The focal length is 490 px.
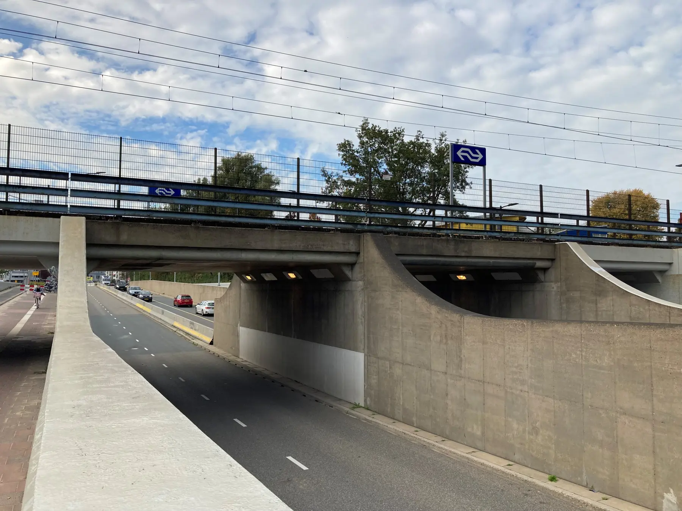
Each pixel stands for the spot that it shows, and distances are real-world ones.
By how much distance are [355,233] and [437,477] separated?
28.3 ft

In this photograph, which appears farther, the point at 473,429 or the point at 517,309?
the point at 517,309

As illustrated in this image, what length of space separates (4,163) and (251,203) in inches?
256

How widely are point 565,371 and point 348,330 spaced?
27.7 feet

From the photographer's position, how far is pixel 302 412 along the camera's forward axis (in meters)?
15.7

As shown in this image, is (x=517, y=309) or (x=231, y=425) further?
(x=517, y=309)

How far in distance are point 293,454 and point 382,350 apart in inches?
179

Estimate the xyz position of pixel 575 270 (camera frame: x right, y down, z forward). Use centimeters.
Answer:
(872, 54, 1819)

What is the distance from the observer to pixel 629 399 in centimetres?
852

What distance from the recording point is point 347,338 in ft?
55.8

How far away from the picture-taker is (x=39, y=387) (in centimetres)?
1112

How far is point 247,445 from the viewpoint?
12.5m

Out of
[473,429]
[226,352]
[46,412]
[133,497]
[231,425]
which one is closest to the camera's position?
[133,497]

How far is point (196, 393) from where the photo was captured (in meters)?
18.4

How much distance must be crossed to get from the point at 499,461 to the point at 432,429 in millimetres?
2524

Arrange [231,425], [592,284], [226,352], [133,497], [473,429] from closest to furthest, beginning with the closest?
[133,497], [473,429], [231,425], [592,284], [226,352]

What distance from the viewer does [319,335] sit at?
18953mm

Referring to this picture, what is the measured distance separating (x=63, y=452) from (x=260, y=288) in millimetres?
22374

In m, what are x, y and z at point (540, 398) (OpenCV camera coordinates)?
(4.13, 2.96, 10.10)

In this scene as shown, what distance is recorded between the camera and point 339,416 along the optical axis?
1524 centimetres

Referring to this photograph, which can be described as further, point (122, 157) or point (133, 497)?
point (122, 157)

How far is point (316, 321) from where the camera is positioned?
19141 mm

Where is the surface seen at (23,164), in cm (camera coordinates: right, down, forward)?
(-844, -241, 1298)
